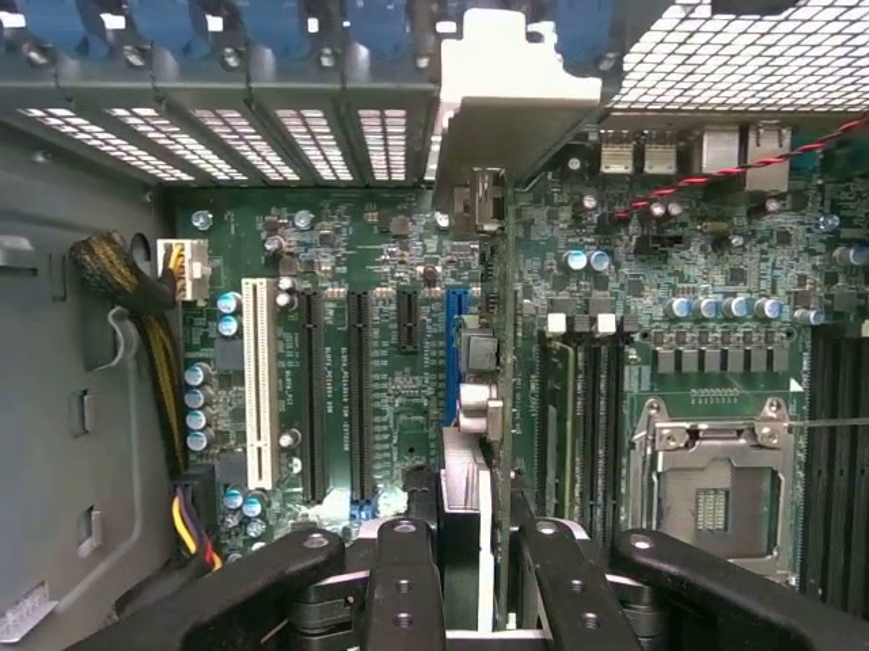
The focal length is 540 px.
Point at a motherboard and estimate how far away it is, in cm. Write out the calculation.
Location: (661, 322)
Opposite edges: (184, 343), (811, 369)
Apparent size = √((811 − 184)² + (369 − 343)²) = 628 px
Actual size ≈ 27.4 cm
Depth = focal length × actual size / apparent size = 540 × 27.4 / 628 = 23.6 cm
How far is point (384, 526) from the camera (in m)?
0.111
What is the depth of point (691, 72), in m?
0.157
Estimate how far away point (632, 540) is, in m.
0.104
